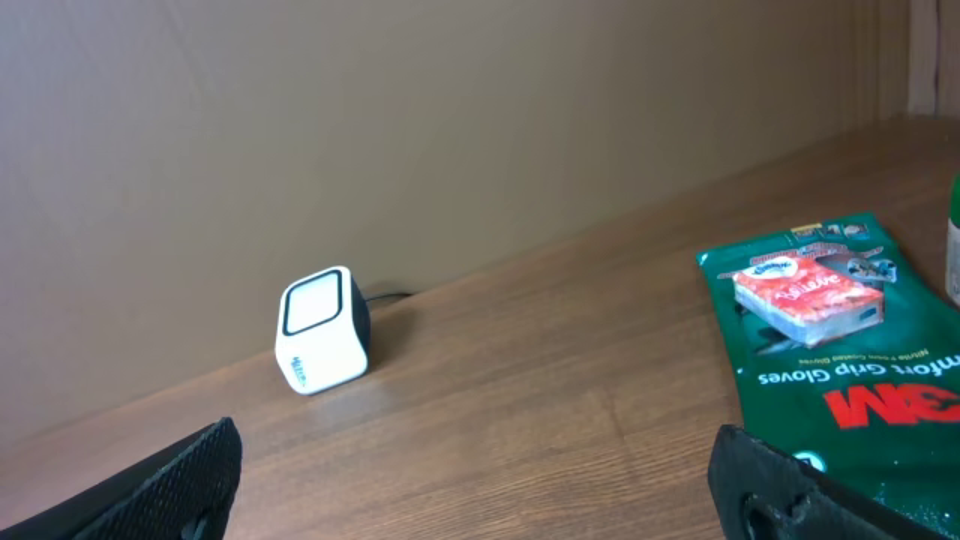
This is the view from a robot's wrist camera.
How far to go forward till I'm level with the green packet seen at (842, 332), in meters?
0.196
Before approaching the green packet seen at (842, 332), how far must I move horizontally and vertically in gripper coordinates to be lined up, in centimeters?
right by 23.6, down by 9.5
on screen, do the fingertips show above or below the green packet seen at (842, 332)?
below
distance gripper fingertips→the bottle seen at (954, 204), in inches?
14.4
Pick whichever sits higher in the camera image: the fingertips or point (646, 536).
the fingertips
